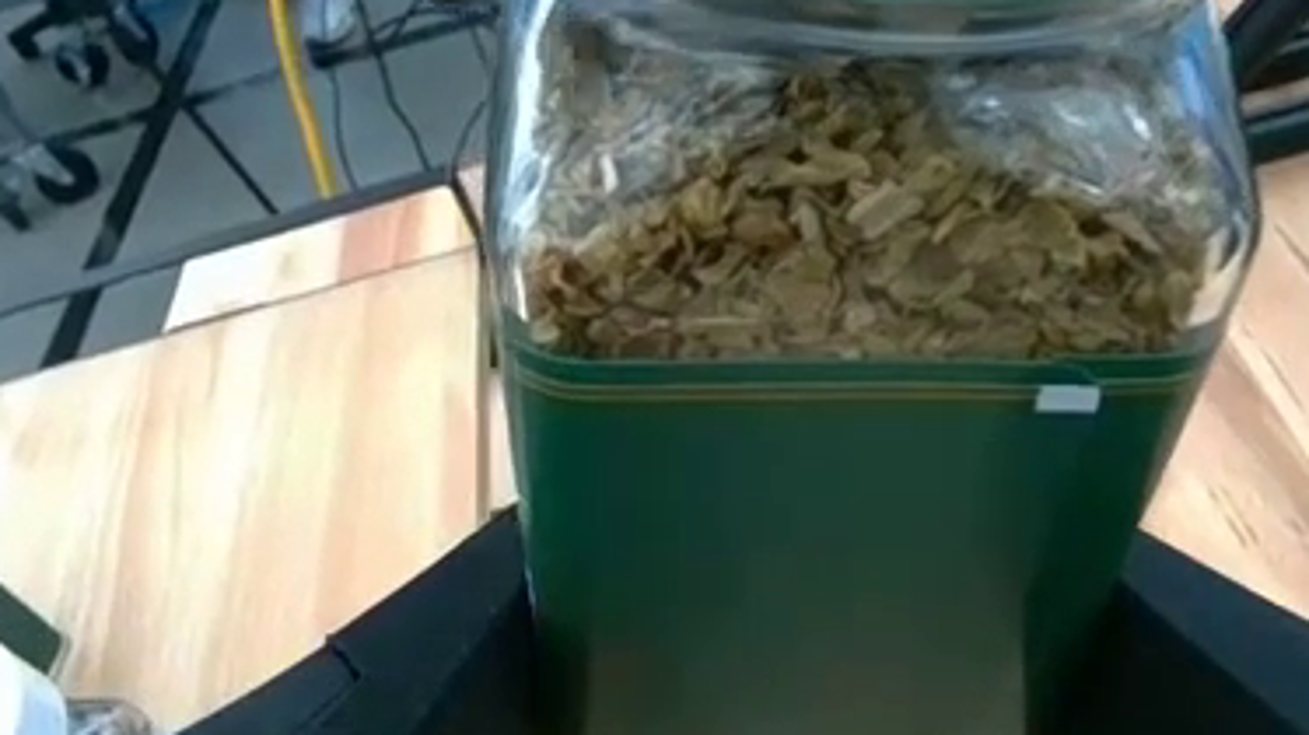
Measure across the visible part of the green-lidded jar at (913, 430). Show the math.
Real span ≈ 4.1 cm
Edges: (512, 397), (1167, 451)
Apparent span = √((1167 − 512)² + (451 − 397)²) = 657 px
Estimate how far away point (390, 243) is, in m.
0.461
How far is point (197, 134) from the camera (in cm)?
248.6
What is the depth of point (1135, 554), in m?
0.088
